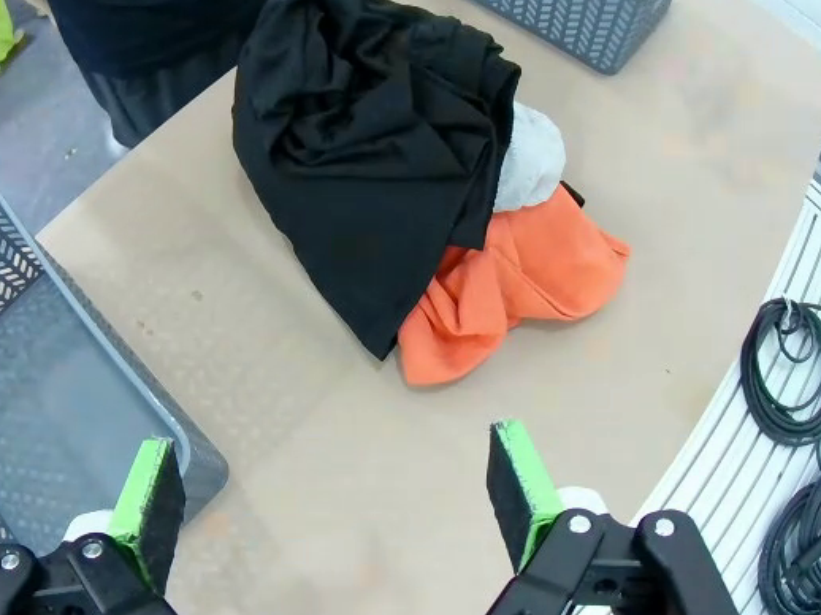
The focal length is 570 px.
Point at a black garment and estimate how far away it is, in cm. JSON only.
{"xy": [374, 113], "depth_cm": 37.6}
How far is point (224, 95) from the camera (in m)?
0.603
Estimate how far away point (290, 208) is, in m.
0.420
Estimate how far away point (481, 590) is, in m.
0.377
